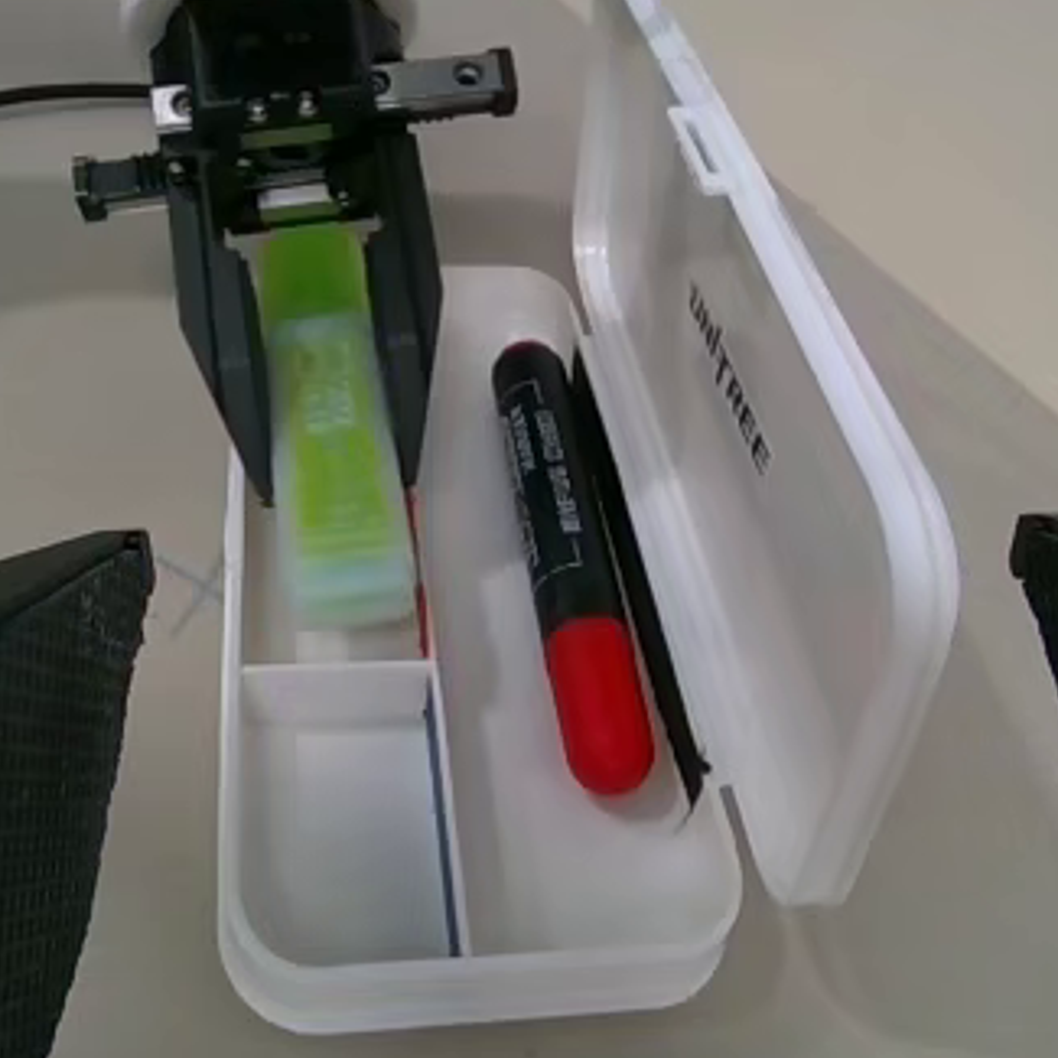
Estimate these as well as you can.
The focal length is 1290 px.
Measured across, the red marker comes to 1.6 centimetres.
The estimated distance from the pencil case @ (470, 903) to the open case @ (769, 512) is 8.3 centimetres.
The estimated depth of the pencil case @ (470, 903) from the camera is 21.7 centimetres.
